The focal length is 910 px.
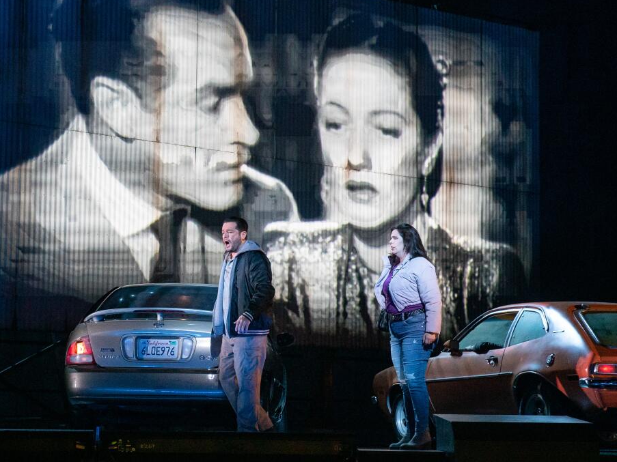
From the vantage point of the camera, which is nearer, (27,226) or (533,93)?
(27,226)

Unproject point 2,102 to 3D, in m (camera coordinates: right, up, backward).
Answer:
(-4.17, 1.75, -12.33)

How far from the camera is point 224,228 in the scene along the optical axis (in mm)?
7119

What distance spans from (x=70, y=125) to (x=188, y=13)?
8.30 feet

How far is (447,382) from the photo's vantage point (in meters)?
9.01

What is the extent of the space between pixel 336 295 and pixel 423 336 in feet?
22.4

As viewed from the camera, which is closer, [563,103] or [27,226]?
[27,226]

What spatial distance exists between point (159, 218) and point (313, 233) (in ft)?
8.05

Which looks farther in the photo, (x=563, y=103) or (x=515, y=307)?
(x=563, y=103)

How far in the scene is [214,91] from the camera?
45.0 ft

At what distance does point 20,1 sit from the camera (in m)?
12.6

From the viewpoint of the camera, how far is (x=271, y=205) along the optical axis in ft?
45.6

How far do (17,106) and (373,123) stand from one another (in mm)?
5581

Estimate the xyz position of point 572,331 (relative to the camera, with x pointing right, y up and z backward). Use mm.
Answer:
(2194, -836, -7571)

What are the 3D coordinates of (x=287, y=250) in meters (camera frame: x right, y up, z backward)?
(-0.32, -0.29, -13.87)

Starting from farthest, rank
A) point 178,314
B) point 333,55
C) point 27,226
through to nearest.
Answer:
point 333,55 → point 27,226 → point 178,314

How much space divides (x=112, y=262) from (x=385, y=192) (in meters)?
4.60

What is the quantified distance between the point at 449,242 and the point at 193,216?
172 inches

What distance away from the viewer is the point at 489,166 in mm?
15590

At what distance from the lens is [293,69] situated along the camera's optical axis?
14333mm

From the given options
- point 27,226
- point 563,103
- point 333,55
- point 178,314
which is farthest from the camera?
point 563,103

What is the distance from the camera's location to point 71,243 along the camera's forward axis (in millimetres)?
12483

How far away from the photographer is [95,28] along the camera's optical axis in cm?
1308
